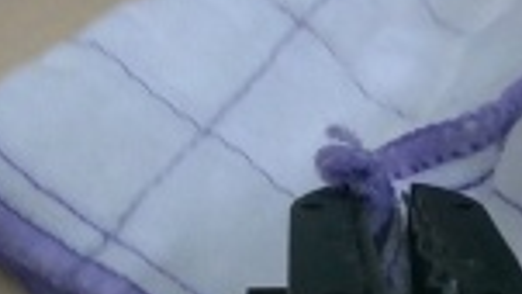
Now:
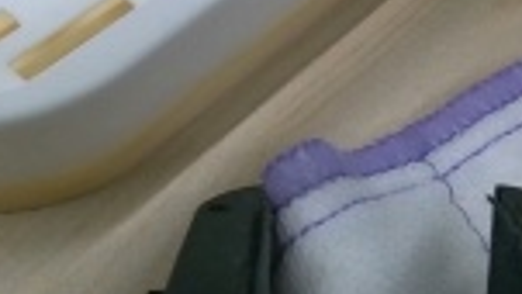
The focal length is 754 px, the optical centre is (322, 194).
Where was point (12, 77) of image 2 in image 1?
out of view
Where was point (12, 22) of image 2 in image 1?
out of view
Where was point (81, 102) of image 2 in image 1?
out of view
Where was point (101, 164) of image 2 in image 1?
out of view
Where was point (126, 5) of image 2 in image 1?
out of view
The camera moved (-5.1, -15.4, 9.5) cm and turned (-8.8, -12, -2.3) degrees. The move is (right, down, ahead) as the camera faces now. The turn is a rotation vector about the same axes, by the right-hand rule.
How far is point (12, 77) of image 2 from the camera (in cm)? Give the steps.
Match in image 1: out of view, so can't triangulate
Depth ≈ 11.2 cm
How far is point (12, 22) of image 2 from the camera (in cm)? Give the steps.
Match in image 1: out of view, so can't triangulate
Depth ≈ 11.7 cm
